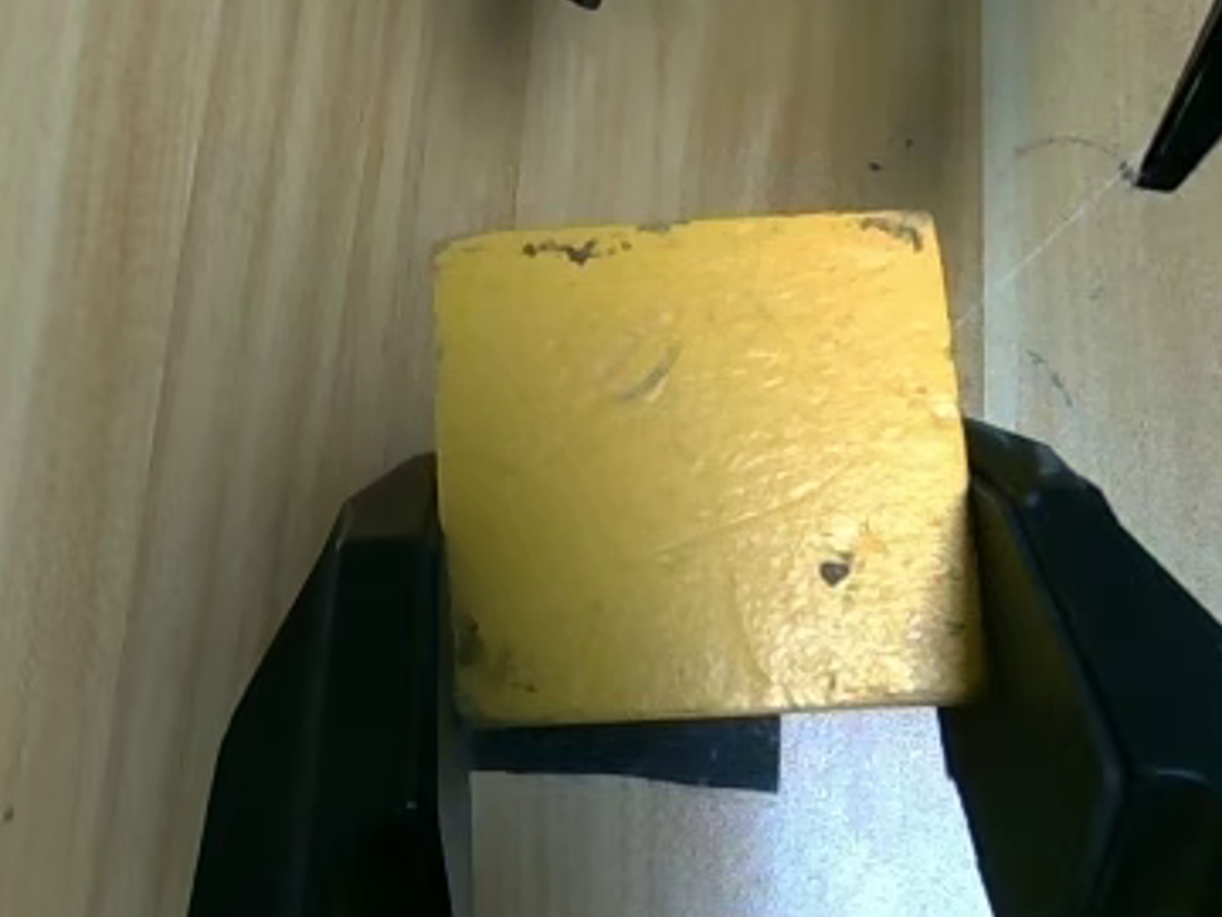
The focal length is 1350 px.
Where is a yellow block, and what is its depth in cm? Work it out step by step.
Pixel: (704, 446)
Opposite edges: (443, 483), (961, 453)
Span in the image = sqrt((961 - 443)**2 + (483 - 453)**2) = 519 px
Real span ~ 4.3 cm
Distance from the camera = focal length * real span / span in the image = 1350 * 4.3 / 519 = 11.2 cm
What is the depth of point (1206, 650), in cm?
8.7
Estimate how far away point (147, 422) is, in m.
0.227
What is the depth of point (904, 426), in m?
0.110
